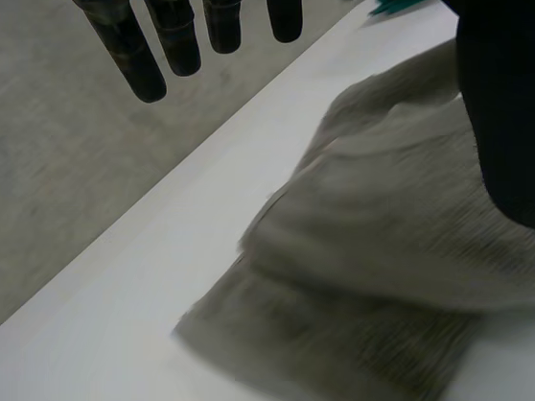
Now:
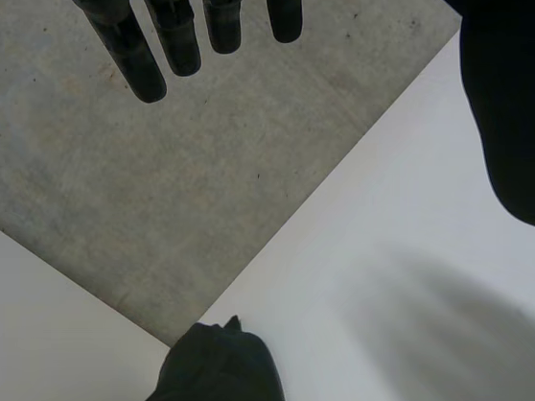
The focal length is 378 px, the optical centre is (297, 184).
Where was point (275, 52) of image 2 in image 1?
[68, 77]
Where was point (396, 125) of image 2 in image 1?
[194, 168]
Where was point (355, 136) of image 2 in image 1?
[157, 176]
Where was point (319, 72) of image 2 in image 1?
[121, 106]
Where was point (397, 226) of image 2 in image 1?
[162, 274]
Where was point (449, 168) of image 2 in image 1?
[219, 216]
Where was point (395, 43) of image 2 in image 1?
[204, 89]
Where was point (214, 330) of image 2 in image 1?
out of view
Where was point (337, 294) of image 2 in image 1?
[86, 351]
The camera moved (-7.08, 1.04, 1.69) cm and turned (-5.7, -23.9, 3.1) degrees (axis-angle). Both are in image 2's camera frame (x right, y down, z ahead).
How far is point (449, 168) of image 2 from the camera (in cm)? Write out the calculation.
Same point in image 1: (219, 216)
Lens distortion: small
With the camera's turn undone = (219, 216) rotated by (5.7, 23.9, -3.1) degrees = (380, 178)
Disparity in x = 380 − 449 = -69 px
Pixels from centre = 380 − 297 = 83 px
Depth = (focal length × move right − pixels from centre × move ahead) / disparity = (378 × (-7.08) − 83 × 1.69) / (-69) = (-2676.24 − 140.27) / (-69) = -2816.51 / (-69) = 40.8 cm
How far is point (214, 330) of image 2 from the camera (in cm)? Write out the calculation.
Same point in image 1: out of view, so can't triangulate
Depth by eye ≈ 44.6 cm
